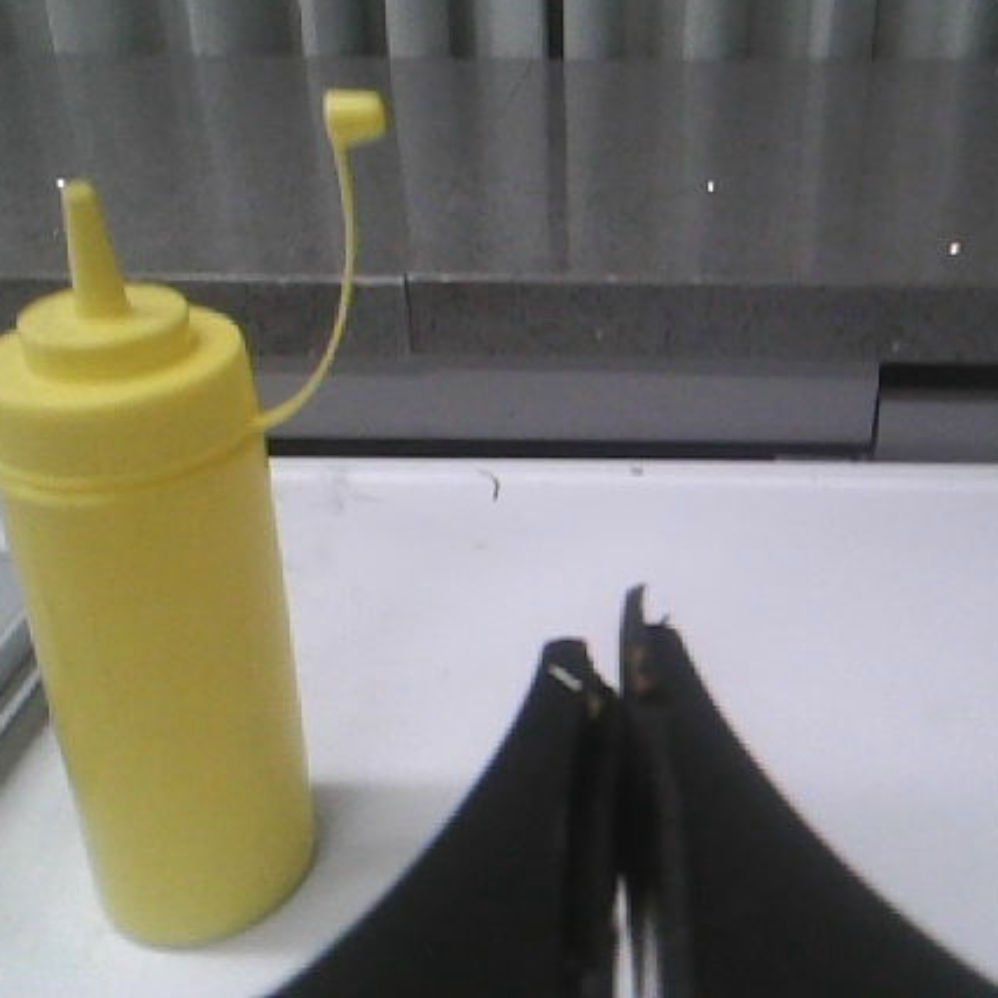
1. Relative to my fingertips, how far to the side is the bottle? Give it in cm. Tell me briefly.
Approximately 11.0cm to the left.
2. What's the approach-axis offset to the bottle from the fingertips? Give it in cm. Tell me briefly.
About 14.3cm along the axis.
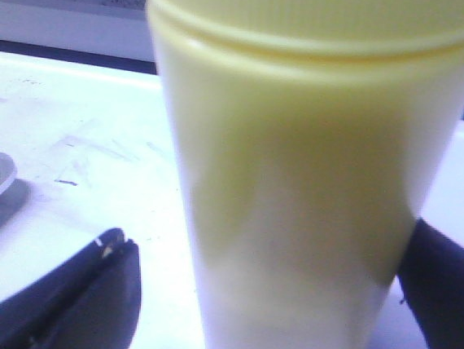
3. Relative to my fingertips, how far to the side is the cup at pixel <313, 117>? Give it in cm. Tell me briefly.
Approximately 0.7cm to the right.
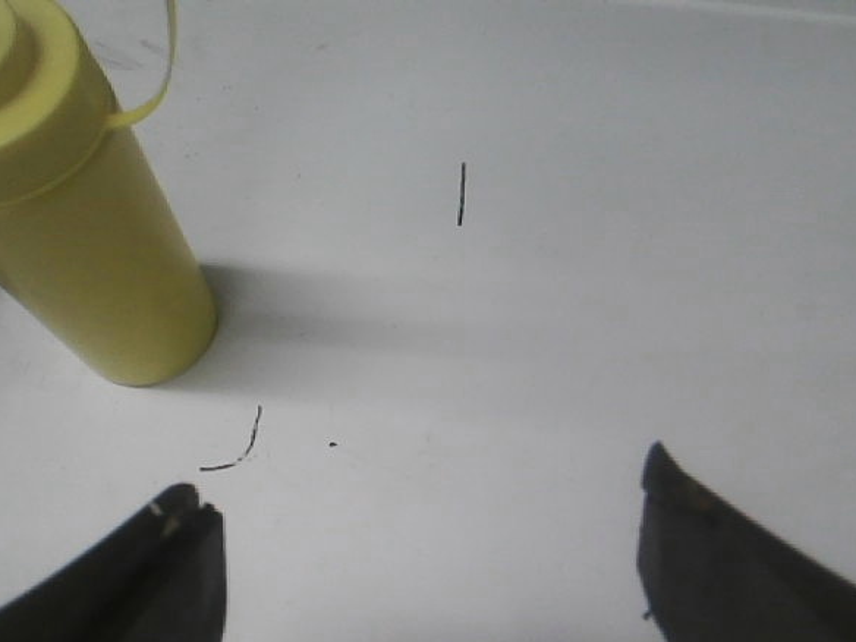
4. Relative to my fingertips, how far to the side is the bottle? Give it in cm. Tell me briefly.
Approximately 10.2cm to the left.
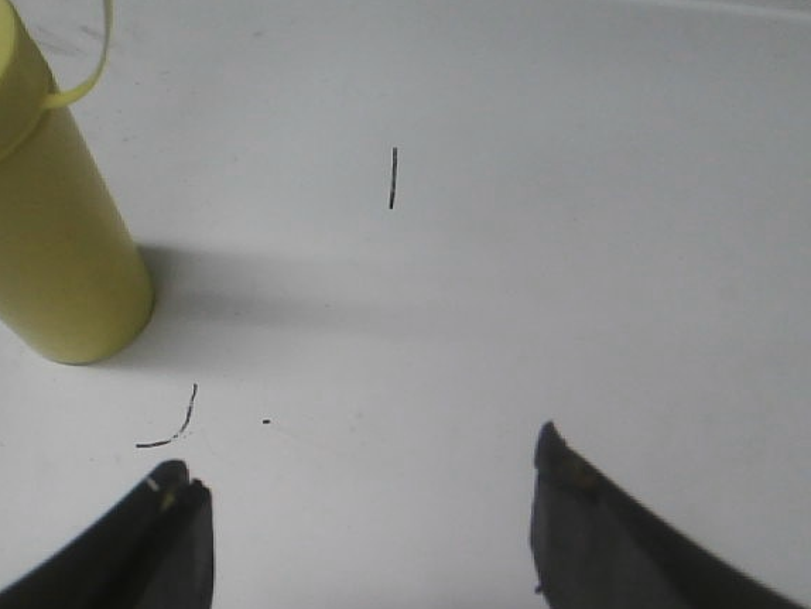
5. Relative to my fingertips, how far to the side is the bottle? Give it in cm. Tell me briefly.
Approximately 10.5cm to the left.
